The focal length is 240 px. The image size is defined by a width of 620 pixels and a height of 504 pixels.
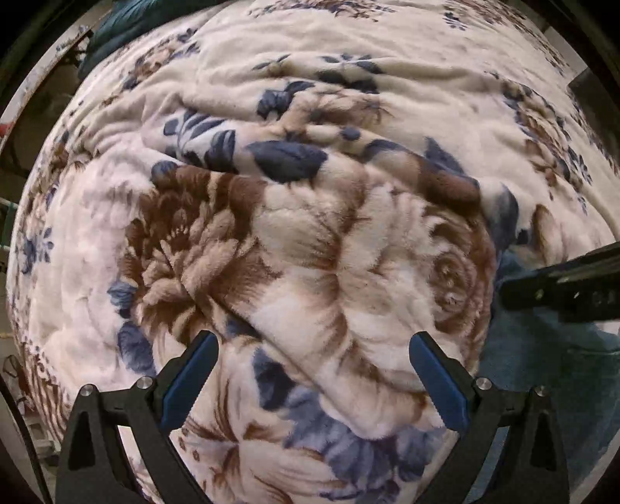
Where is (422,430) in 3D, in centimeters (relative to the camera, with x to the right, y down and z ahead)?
(7.7, 11.7, 12.4)

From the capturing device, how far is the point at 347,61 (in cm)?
17.4

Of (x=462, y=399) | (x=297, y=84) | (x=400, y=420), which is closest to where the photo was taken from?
(x=462, y=399)

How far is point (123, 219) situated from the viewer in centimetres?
16.8

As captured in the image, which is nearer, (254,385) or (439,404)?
(439,404)

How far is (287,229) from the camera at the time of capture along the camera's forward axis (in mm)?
150

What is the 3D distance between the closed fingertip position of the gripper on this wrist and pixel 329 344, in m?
0.02

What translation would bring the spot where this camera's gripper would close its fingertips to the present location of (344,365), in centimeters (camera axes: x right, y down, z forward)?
(2.0, 2.7, 0.6)

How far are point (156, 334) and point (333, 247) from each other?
5.82 inches

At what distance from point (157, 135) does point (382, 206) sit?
231 millimetres

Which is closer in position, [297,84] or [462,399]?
[462,399]

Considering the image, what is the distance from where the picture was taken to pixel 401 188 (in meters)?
0.15

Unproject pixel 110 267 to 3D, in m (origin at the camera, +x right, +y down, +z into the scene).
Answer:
(-0.187, 0.003, 0.162)

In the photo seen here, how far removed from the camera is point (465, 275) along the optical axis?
13.9 cm

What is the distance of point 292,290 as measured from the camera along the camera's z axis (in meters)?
0.15

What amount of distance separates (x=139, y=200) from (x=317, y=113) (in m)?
0.17

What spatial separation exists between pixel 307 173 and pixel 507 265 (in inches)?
6.69

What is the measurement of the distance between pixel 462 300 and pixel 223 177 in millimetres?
191

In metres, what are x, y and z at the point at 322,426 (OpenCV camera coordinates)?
(0.007, 0.105, 0.129)

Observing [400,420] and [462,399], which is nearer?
[462,399]

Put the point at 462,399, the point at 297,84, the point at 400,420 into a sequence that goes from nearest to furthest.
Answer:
the point at 462,399, the point at 400,420, the point at 297,84

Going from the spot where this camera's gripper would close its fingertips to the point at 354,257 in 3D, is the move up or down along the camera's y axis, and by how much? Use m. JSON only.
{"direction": "up", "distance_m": 0.039}

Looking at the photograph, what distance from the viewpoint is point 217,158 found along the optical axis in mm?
163

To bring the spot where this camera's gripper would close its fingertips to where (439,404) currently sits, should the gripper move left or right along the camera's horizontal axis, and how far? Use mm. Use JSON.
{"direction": "right", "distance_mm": 52}

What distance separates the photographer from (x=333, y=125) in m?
0.16

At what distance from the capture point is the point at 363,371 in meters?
0.14

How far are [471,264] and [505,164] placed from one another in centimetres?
11.4
